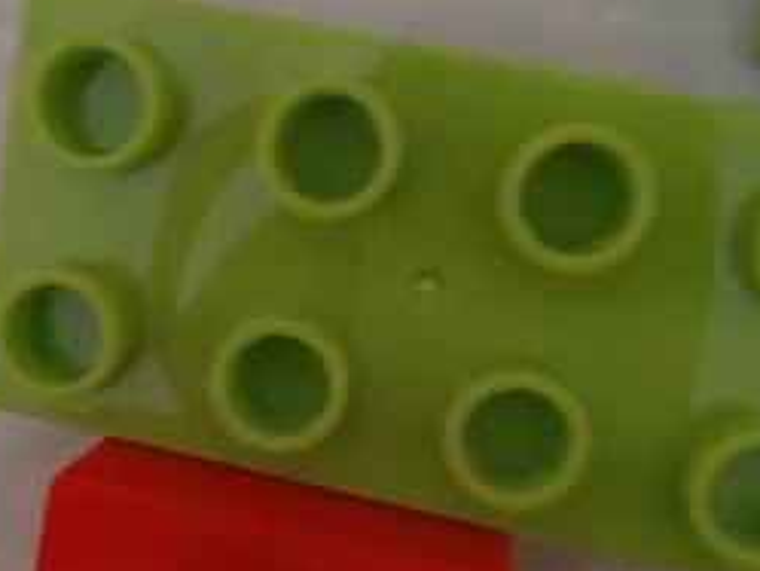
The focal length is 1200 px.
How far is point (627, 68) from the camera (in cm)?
8.6
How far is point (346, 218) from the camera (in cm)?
8.0
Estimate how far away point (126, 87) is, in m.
0.085
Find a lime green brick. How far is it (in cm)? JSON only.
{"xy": [593, 312], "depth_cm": 8.0}
